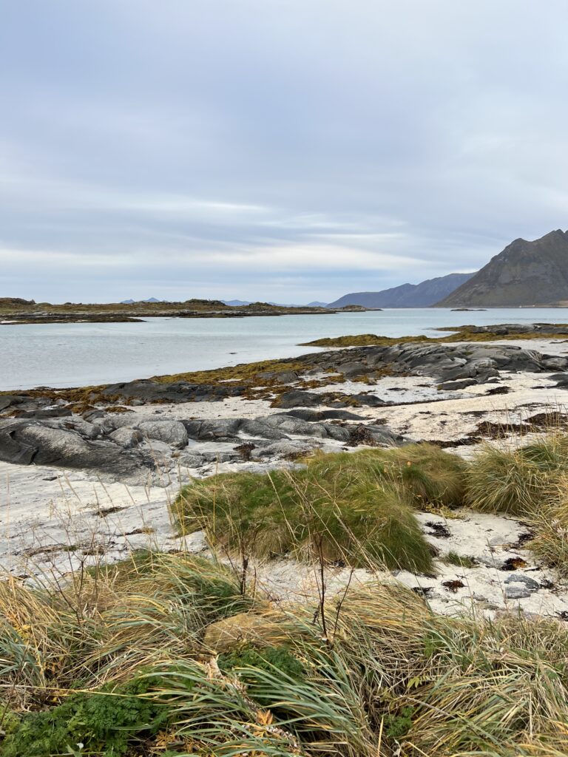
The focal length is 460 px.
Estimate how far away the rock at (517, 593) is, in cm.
426.6
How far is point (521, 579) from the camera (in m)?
4.47
